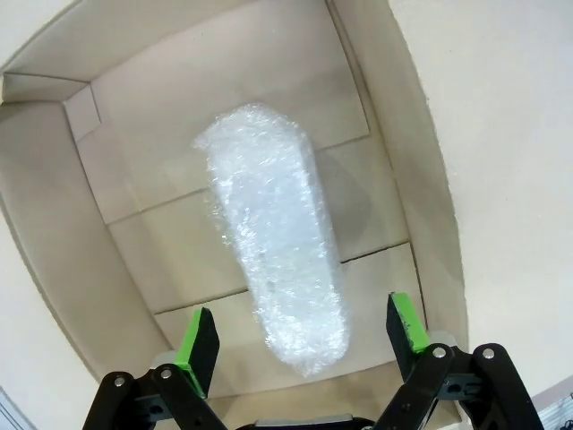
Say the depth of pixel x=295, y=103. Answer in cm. ~22.3 cm.
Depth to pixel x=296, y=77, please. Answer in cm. ~21.7 cm.
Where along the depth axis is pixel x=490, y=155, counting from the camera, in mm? ~124 mm.
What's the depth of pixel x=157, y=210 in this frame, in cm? ~25.6 cm.
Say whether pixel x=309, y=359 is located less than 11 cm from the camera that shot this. No.
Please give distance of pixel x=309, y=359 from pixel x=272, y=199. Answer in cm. ~11.2 cm.
